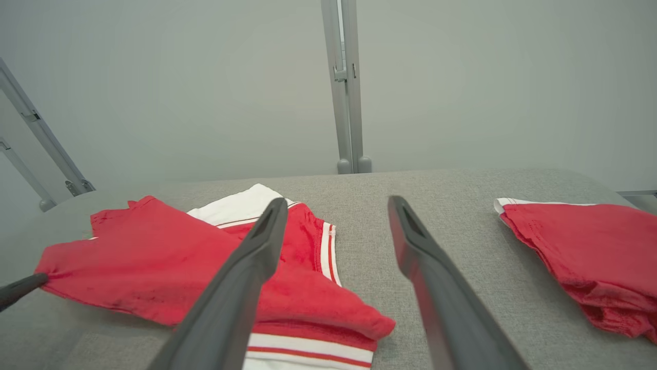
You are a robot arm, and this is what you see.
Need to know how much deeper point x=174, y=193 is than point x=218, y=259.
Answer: Roughly 19.2 cm.
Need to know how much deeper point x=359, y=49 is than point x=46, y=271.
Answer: Roughly 36.0 cm.
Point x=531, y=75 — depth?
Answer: Approximately 56.7 cm.
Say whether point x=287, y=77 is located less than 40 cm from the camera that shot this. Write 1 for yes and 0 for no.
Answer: 0
